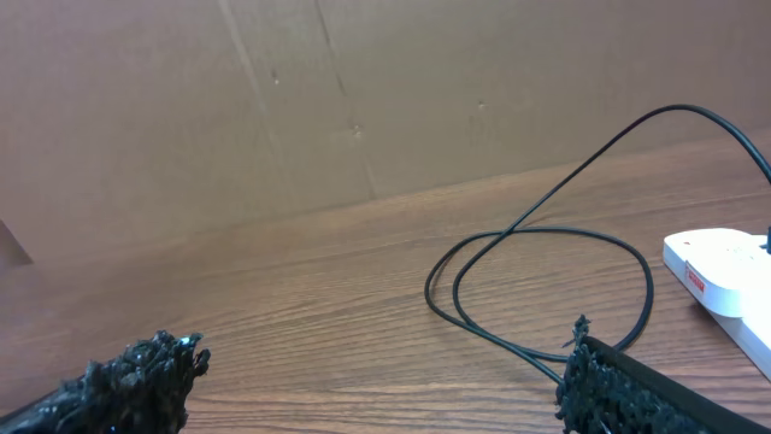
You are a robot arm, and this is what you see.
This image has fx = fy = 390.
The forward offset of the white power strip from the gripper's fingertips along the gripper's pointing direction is 18.4 cm.
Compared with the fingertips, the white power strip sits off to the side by 25.2 cm to the right.
